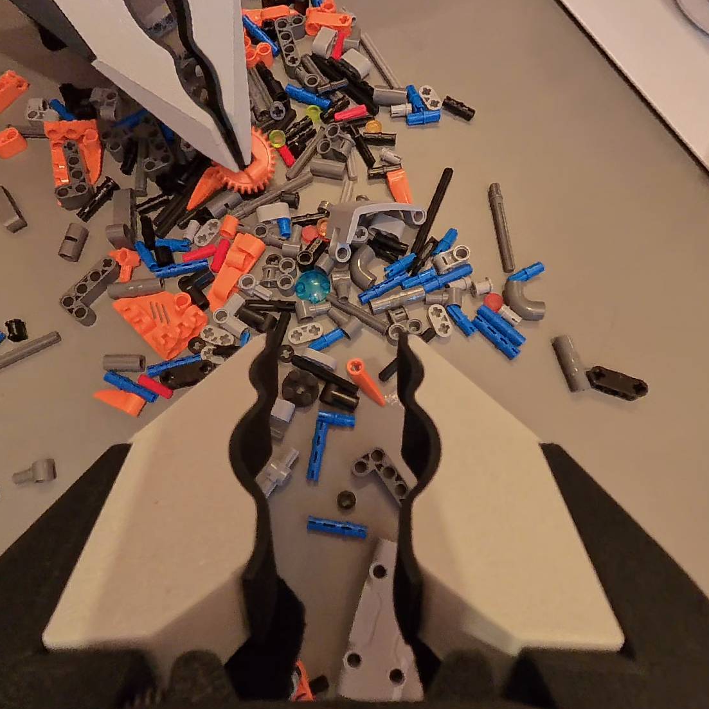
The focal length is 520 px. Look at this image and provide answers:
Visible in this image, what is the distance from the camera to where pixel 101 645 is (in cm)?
5.8

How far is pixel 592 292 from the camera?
0.769 ft

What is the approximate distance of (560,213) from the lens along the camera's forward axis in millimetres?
247

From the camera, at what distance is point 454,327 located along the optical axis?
0.754 ft

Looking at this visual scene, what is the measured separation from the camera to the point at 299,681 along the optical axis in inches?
7.20

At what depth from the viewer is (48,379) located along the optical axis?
22.3 centimetres

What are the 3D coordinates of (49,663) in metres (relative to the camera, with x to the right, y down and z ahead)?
(-0.035, 0.036, 0.056)

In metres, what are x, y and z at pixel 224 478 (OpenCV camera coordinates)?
(-0.022, 0.021, 0.083)

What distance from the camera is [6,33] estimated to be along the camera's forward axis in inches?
11.20

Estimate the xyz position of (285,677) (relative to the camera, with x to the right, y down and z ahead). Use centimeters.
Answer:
(-2.6, 12.1, 18.3)

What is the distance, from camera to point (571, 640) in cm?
6.1

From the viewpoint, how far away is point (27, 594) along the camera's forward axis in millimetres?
63
